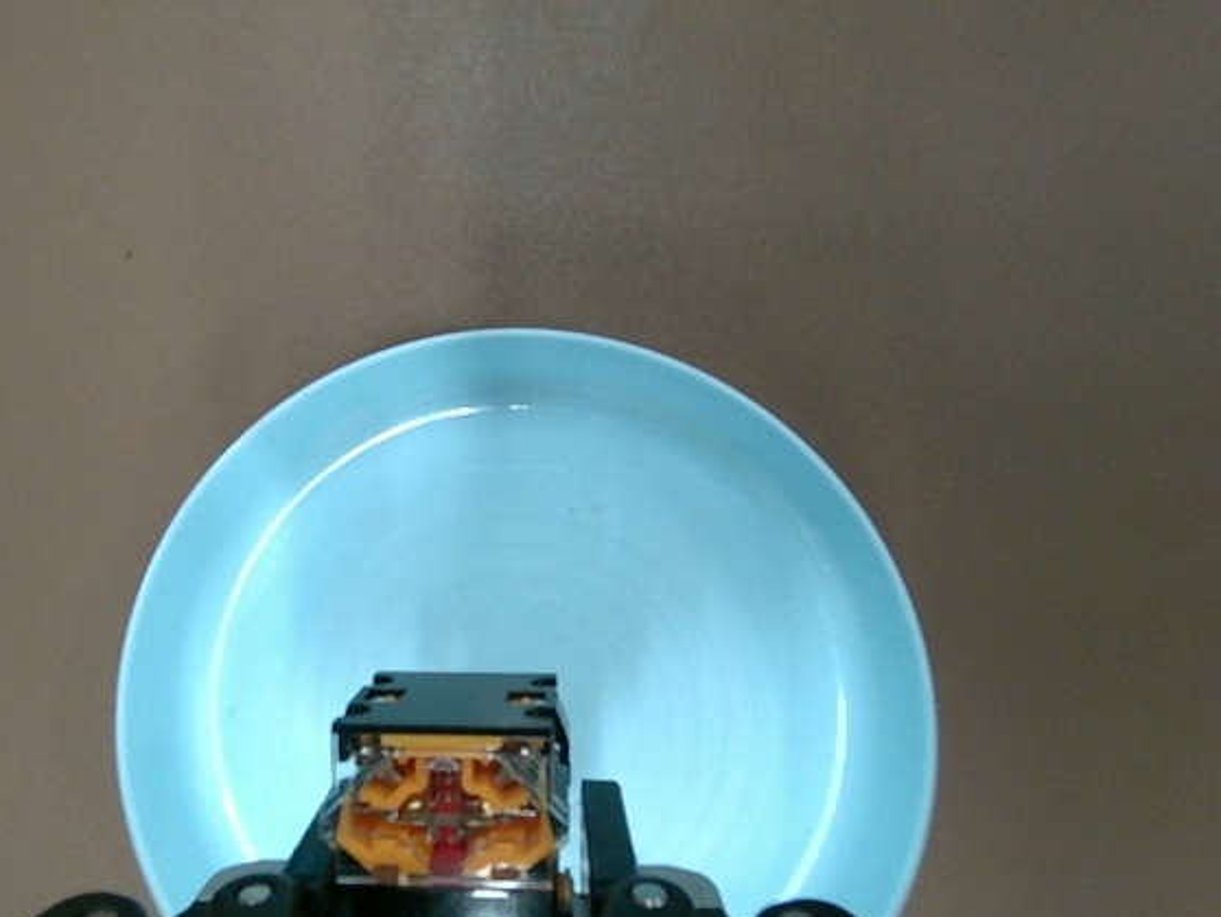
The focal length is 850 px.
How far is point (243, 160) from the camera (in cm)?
21.0
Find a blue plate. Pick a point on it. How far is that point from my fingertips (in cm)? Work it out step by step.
Where the fingertips would meet: at (474, 855), depth ≈ 16.4 cm
Blue plate: at (480, 502), depth ≈ 20.3 cm
Forward = object depth - fingertip depth = 20.3 - 16.4 = 3.9 cm
Right of the fingertips ≈ -0.1 cm
Down from the fingertips ≈ -7.0 cm
Distance = √(forward² + right² + down²) = √(3.9² + (-0.1)² + (-7.0)²) = 8.0 cm
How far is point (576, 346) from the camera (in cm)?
19.2
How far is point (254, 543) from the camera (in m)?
0.204
